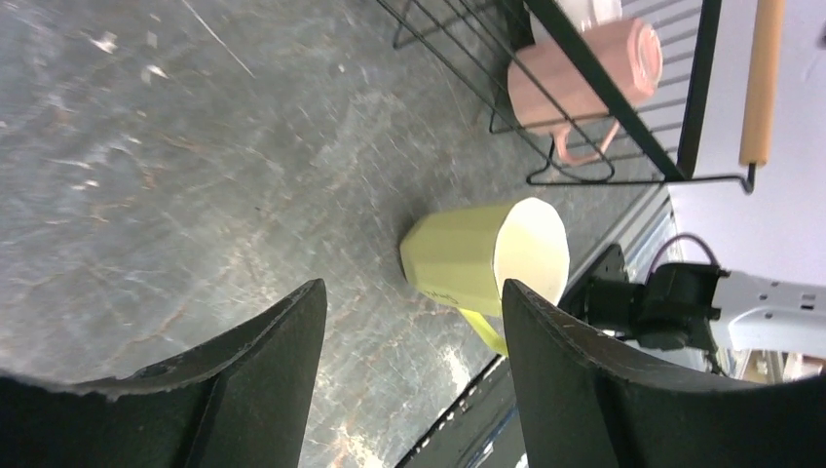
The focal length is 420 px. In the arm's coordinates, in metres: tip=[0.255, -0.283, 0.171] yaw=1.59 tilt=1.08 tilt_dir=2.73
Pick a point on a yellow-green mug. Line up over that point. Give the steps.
Yellow-green mug: at (469, 248)
Where the gripper would land: (263, 272)
Gap right in the image ≈ 0.102 m
Gap up in the image ≈ 0.016 m
Image right, in the arm's axes = (cos(yaw), sin(yaw)) = (cos(1.59), sin(1.59)) = (-0.019, 1.000)
Image up, in the arm's axes = (-sin(yaw), cos(yaw)) = (-1.000, -0.019)
Move = gap right · image right + gap up · image up = 0.102 · (-0.019, 1.000) + 0.016 · (-1.000, -0.019) = (-0.018, 0.102) m
Target = tip + move = (0.255, -0.283) + (-0.018, 0.102) = (0.237, -0.181) m
Length of the move = √((-0.018)² + 0.102²) = 0.104 m
Lined up already (within 0.02 m)? 0.104 ≥ 0.02, so no
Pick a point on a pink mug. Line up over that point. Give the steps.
Pink mug: at (623, 41)
Where the gripper would land: (263, 272)
Gap right in the image ≈ 0.225 m
Gap up in the image ≈ 0.173 m
Image right, in the arm's axes = (cos(yaw), sin(yaw)) = (cos(1.59), sin(1.59)) = (-0.019, 1.000)
Image up, in the arm's axes = (-sin(yaw), cos(yaw)) = (-1.000, -0.019)
Move = gap right · image right + gap up · image up = 0.225 · (-0.019, 1.000) + 0.173 · (-1.000, -0.019) = (-0.177, 0.222) m
Target = tip + move = (0.255, -0.283) + (-0.177, 0.222) = (0.078, -0.061) m
Length of the move = √((-0.177)² + 0.222²) = 0.284 m
Lined up already (within 0.02 m)? 0.284 ≥ 0.02, so no
